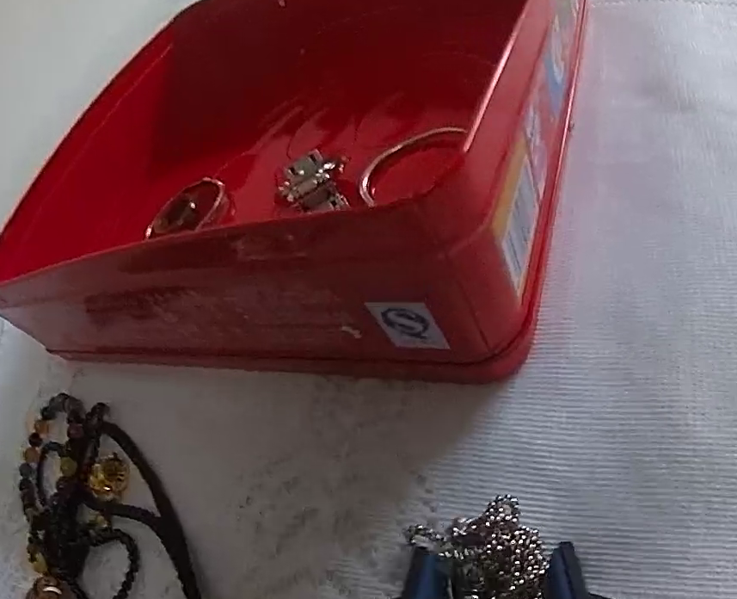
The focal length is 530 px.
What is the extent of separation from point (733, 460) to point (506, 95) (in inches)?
3.87

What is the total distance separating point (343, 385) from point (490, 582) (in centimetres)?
7.4

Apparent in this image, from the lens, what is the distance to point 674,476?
102 mm

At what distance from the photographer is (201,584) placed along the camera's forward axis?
141 mm

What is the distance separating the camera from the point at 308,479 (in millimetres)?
145

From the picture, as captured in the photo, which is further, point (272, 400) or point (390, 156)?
point (390, 156)

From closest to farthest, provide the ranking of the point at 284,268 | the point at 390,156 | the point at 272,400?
the point at 284,268 → the point at 272,400 → the point at 390,156

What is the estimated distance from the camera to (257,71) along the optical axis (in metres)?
0.33

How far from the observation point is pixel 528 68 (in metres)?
0.12

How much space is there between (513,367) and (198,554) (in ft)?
0.37

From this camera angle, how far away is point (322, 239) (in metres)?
0.10

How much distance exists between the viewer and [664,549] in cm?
9.4

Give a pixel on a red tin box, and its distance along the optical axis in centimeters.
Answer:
(286, 322), 13.9 centimeters

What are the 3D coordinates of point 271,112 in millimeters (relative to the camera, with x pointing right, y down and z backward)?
(-59, -108, -287)

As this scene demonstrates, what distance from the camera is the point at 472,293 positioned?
0.360 ft

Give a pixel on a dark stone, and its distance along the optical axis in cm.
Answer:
(192,210), 25.1 cm

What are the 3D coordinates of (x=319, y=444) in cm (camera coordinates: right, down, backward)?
(-1.5, 4.1, -15.0)

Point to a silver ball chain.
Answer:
(518, 597)

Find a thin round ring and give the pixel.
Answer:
[411, 171]

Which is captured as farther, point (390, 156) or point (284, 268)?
point (390, 156)

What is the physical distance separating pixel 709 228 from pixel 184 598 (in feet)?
0.65
